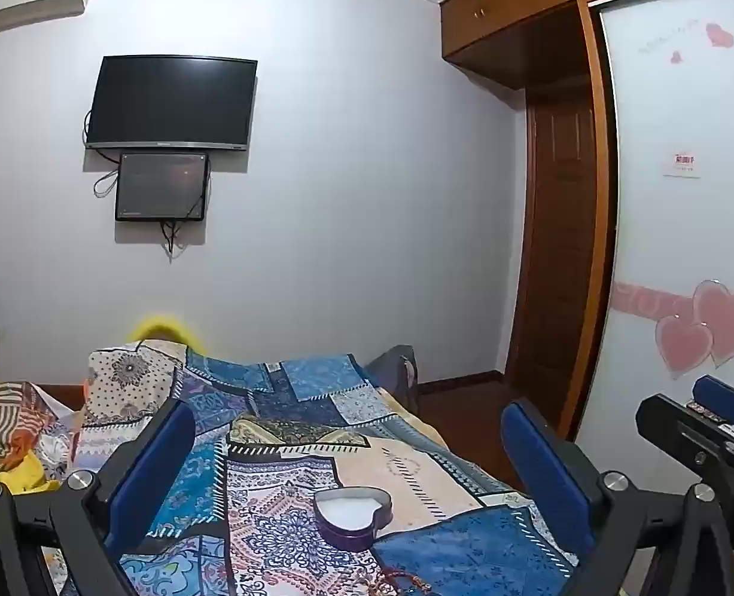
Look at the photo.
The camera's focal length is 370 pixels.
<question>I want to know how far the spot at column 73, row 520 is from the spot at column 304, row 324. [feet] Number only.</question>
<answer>5.6</answer>
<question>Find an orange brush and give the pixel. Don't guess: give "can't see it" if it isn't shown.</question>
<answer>can't see it</answer>
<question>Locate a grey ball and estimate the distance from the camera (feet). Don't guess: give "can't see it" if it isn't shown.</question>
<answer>can't see it</answer>
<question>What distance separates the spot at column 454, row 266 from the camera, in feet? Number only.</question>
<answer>6.9</answer>
